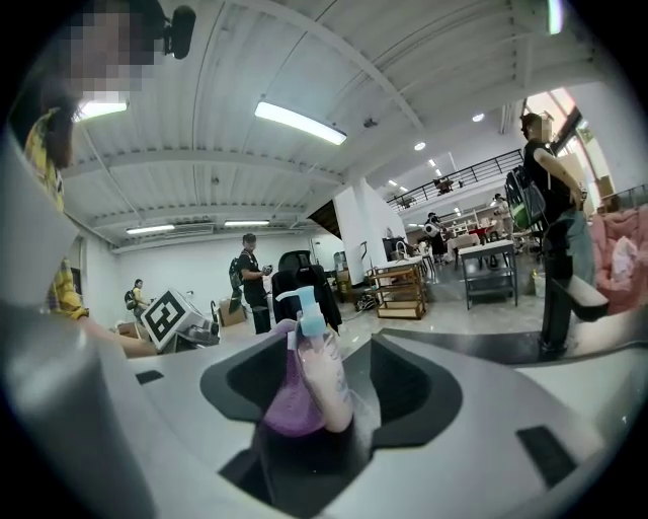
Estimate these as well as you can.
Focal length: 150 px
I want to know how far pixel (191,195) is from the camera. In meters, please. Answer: The camera is 2.30 m from pixel (191,195).
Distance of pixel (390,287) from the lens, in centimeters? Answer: Close to 234 cm.
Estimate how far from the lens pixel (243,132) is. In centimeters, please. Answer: Close to 151 cm.
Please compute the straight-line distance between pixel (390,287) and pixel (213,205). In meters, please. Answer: Estimated: 4.07 m.
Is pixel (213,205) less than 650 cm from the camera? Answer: yes
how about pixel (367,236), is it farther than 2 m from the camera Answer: yes
